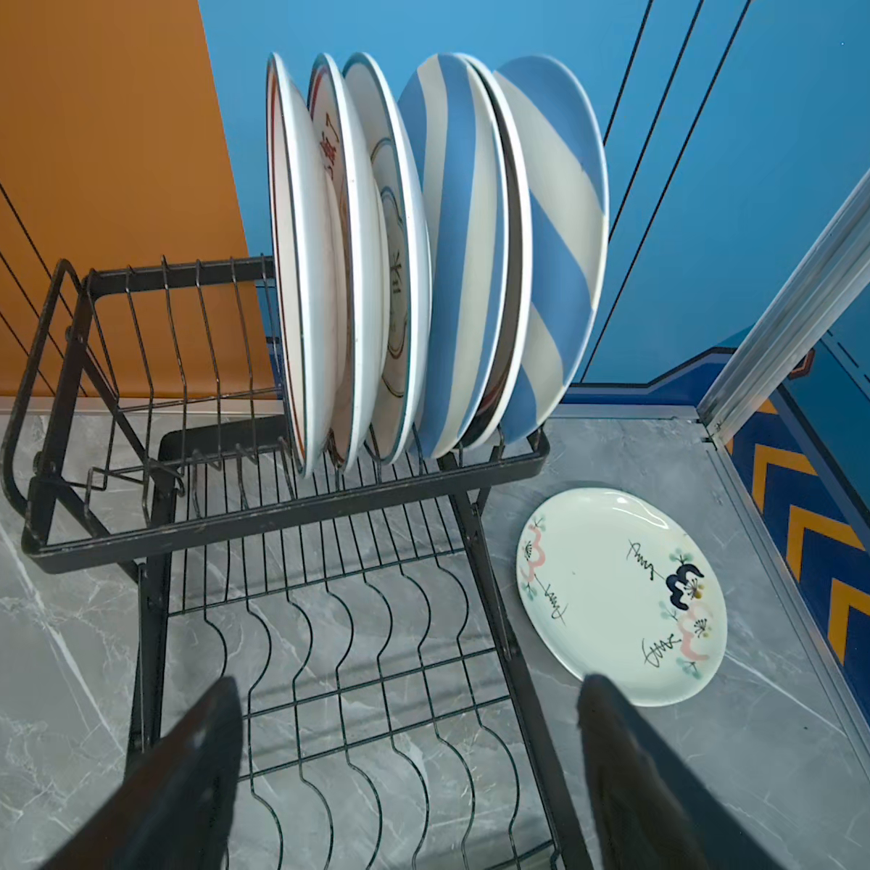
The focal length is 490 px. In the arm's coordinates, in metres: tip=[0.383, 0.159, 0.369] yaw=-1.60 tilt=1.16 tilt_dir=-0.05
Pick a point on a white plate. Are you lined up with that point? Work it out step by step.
White plate: pixel (620, 595)
Where the gripper would land if lowered vertically: (388, 818)
Offset right in the picture ~ 0.223 m
Offset up in the picture ~ 0.161 m
Picture right, in the arm's axes = (cos(yaw), sin(yaw)) = (cos(-1.60), sin(-1.60)) = (-0.029, -1.000)
Picture up, in the arm's axes = (-sin(yaw), cos(yaw)) = (1.000, -0.029)
Move = offset right * picture right + offset up * picture up = 0.223 * (-0.029, -1.000) + 0.161 * (1.000, -0.029) = (0.155, -0.228) m
New position = tip + move = (0.383, 0.159) + (0.155, -0.228) = (0.538, -0.069) m
Distance to move = sqrt(0.155**2 + (-0.228)**2) = 0.276 m
Lined up (within 0.02 m)? 0.276 >= 0.02, so no
